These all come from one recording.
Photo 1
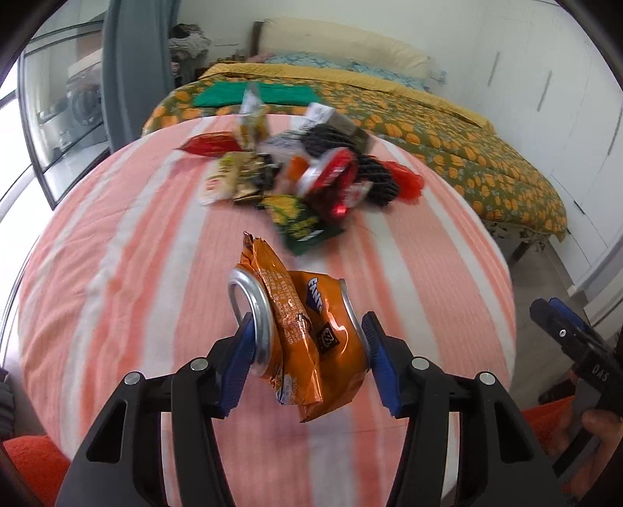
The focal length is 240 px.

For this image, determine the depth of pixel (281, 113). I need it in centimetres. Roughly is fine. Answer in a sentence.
The distance between the camera and pixel (281, 113) comes out to 48 centimeters.
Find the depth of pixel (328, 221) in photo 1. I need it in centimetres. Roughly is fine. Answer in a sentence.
The estimated depth of pixel (328, 221) in photo 1 from the camera is 22 centimeters.
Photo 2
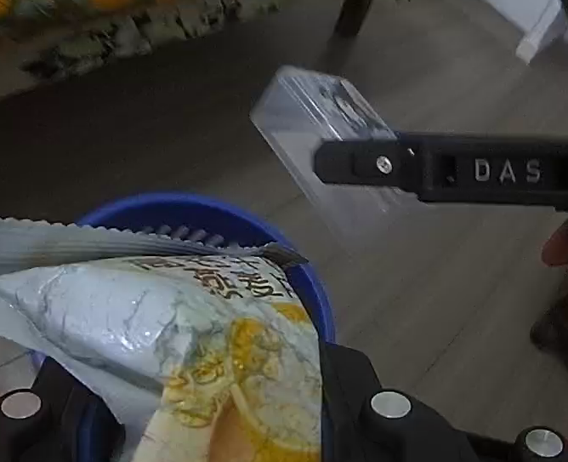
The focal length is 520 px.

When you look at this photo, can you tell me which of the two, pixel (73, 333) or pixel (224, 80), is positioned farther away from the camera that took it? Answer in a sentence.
Measured from the camera, the farther of pixel (73, 333) and pixel (224, 80) is pixel (224, 80).
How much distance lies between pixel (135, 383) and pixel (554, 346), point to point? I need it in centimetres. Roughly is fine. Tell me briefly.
distance from pixel (135, 383) to pixel (554, 346) is roughly 97 centimeters
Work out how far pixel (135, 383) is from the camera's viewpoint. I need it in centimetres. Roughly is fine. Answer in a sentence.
In this image, the depth of pixel (135, 383) is roughly 8 centimeters.
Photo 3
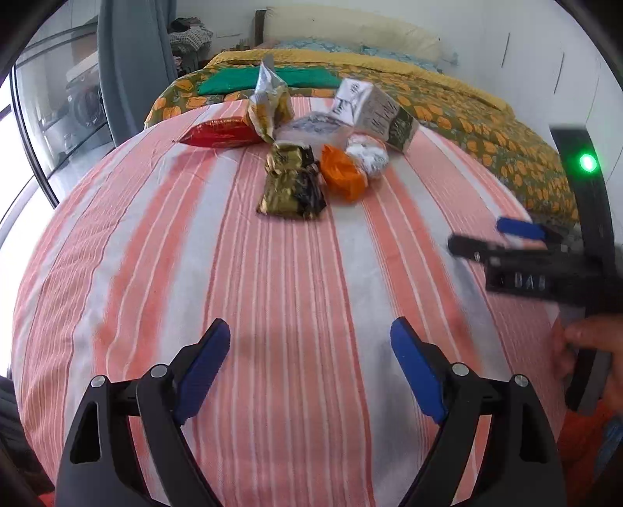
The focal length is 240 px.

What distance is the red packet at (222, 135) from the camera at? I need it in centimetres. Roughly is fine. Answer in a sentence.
Along the camera's viewing axis, the red packet at (222, 135) is 22 centimeters out.
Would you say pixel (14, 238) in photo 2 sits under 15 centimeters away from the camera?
Yes
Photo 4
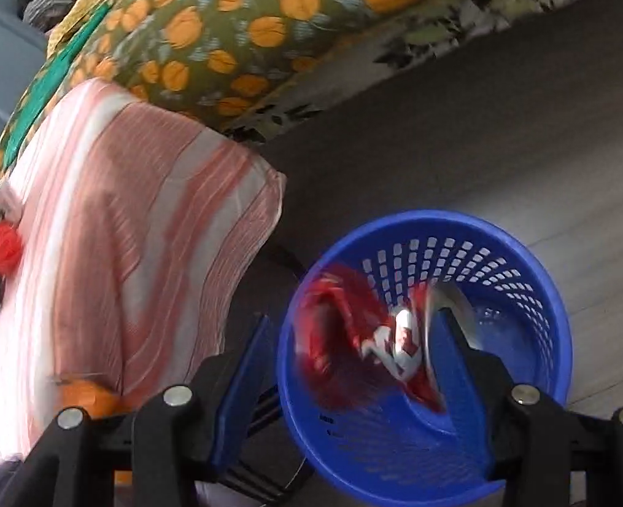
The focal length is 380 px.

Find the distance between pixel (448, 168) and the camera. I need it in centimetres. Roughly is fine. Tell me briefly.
The camera sees pixel (448, 168) at a depth of 58 centimeters.
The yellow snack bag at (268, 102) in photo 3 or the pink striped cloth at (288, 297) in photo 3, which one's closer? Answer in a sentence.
Weighing the pink striped cloth at (288, 297) in photo 3 against the yellow snack bag at (268, 102) in photo 3 for camera distance, the nearer is the pink striped cloth.
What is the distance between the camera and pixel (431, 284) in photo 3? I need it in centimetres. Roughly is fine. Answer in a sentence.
Pixel (431, 284) in photo 3 has a depth from the camera of 15 centimeters.
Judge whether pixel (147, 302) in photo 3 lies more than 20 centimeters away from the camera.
No
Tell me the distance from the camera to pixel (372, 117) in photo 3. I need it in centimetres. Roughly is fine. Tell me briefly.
Pixel (372, 117) in photo 3 sits 20 centimeters from the camera.
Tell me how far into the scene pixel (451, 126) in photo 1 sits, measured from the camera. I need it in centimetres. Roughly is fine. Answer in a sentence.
Pixel (451, 126) in photo 1 lies at roughly 77 centimeters from the camera.
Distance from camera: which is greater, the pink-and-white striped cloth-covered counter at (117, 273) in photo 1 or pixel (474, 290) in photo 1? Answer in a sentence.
Of the two, the pink-and-white striped cloth-covered counter at (117, 273) in photo 1 and pixel (474, 290) in photo 1, the farther is pixel (474, 290) in photo 1.
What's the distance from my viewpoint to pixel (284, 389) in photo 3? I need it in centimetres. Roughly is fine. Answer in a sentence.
The distance from the camera to pixel (284, 389) in photo 3 is 10 centimeters.
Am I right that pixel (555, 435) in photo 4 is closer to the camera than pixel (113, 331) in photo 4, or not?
Yes
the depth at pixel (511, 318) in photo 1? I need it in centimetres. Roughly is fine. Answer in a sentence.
From the lens, pixel (511, 318) in photo 1 is about 19 centimeters away.
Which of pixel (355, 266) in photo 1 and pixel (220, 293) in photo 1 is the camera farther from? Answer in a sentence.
Looking at pixel (355, 266) in photo 1 and pixel (220, 293) in photo 1, the one further back is pixel (355, 266) in photo 1.
